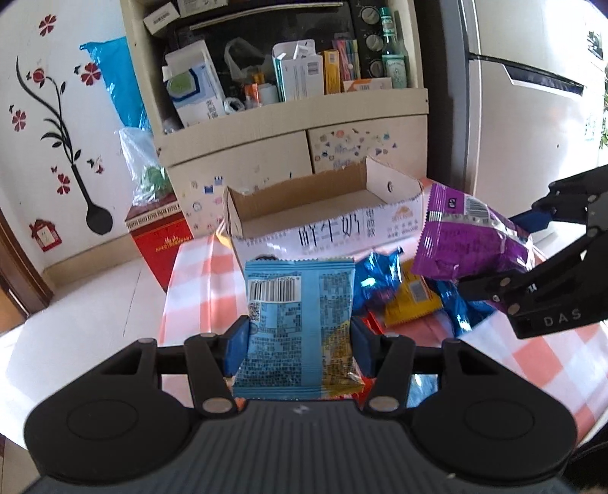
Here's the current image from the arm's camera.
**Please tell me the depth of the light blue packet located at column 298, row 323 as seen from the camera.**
14.4 cm

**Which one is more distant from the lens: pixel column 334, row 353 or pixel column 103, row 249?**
pixel column 103, row 249

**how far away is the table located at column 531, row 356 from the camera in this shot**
21.4 cm

